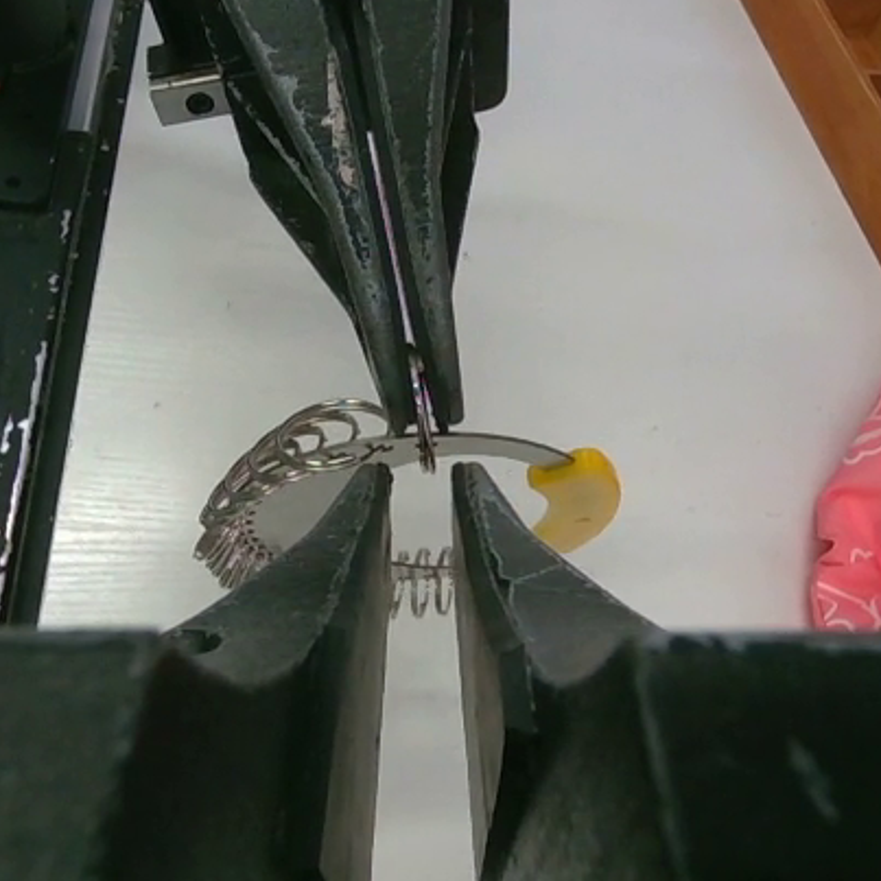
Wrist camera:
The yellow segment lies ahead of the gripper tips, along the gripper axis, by 1.2 centimeters.
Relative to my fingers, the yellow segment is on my right.
